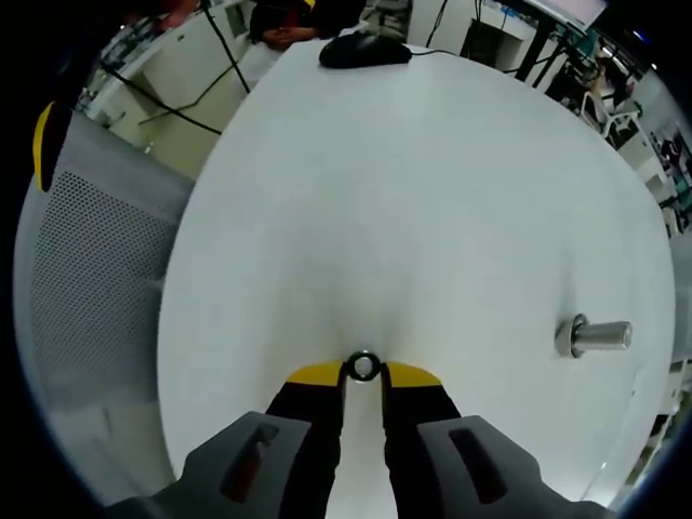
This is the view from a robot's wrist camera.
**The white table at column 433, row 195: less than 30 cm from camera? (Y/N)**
Y

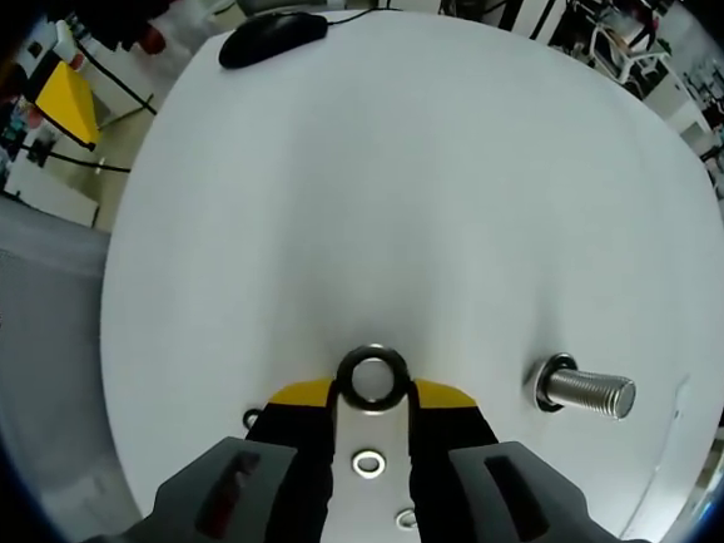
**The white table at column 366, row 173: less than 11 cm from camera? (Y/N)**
N

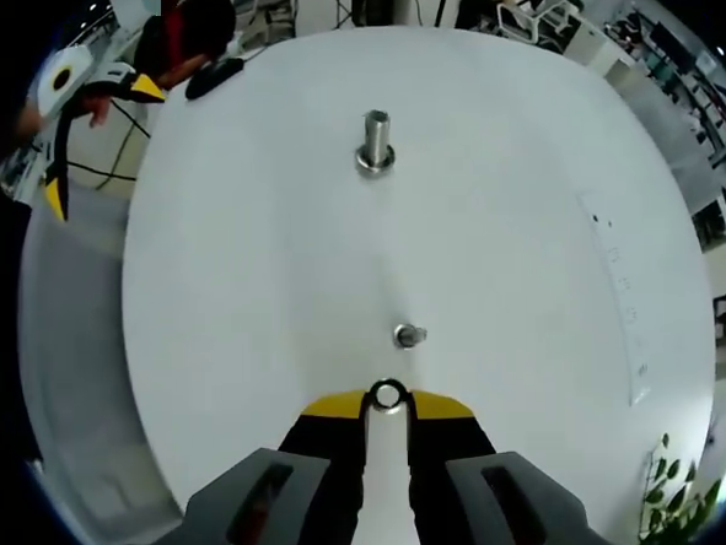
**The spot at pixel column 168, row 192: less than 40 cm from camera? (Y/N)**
Y

